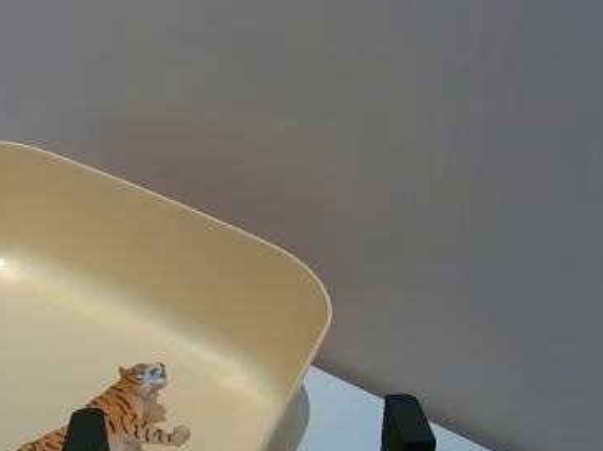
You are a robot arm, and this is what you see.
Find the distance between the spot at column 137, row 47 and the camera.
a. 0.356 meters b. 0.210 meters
a.
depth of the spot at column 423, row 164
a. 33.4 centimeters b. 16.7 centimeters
a.
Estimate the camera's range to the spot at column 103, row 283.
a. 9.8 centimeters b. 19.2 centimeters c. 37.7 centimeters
c.
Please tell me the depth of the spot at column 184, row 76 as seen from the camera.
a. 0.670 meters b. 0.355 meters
b.
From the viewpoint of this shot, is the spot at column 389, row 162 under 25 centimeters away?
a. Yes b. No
b.
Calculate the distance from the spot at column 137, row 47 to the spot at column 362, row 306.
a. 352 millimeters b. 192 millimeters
b.
